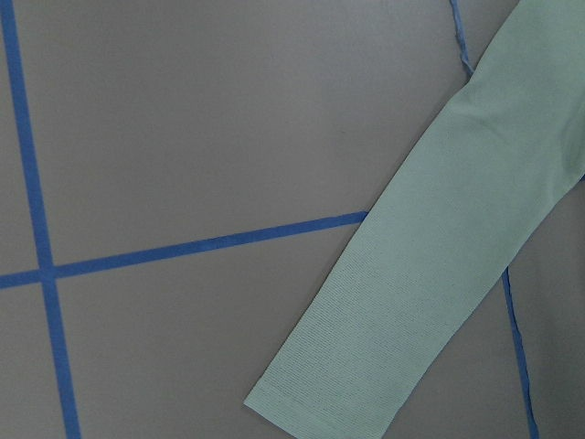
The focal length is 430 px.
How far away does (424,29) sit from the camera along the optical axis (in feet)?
1.359

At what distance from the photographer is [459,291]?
0.402 m

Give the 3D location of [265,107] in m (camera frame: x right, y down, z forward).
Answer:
(-0.024, -0.099, 0.368)

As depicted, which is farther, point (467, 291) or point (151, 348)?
point (467, 291)

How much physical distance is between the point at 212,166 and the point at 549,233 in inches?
13.52

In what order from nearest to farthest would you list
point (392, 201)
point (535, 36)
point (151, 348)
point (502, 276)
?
point (151, 348)
point (392, 201)
point (502, 276)
point (535, 36)

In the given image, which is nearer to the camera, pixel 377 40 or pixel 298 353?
pixel 298 353

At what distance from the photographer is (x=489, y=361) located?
0.407 meters

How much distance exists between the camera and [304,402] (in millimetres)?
358

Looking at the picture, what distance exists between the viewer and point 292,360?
1.174ft

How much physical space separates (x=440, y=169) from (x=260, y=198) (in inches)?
6.91

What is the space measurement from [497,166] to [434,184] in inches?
2.94

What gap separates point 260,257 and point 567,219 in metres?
0.323

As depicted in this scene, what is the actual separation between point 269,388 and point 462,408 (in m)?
0.187

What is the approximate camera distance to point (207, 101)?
0.356 metres

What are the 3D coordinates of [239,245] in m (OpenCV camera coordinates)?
(-0.045, 0.020, 0.355)

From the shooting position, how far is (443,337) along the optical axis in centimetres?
39.6

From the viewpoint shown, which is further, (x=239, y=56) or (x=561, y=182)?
(x=561, y=182)

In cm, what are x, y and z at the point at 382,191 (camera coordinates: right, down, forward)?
(8.2, -2.8, 39.1)

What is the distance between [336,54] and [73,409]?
0.364m

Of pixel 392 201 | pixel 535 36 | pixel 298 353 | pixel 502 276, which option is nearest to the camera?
pixel 298 353

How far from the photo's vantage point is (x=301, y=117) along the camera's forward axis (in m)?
0.376

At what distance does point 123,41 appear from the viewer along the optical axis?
0.342 meters
